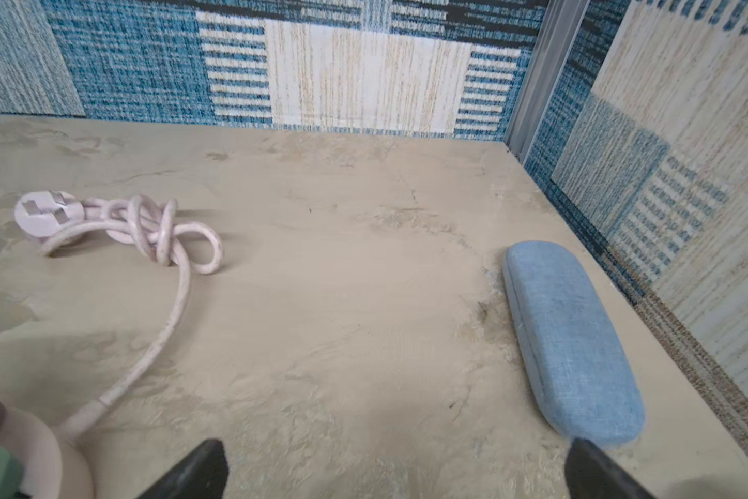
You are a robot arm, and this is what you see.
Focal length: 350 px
Before grasping the white plug at (46,210), what lateral and vertical alignment move is needed?
1: left: 0.239 metres, up: 0.011 metres
2: right: 0.239 metres, up: 0.011 metres
1
I need the approach-axis distance from the fingertips to the white plug at (46,210).
1: 0.171 metres
2: 0.342 metres
1
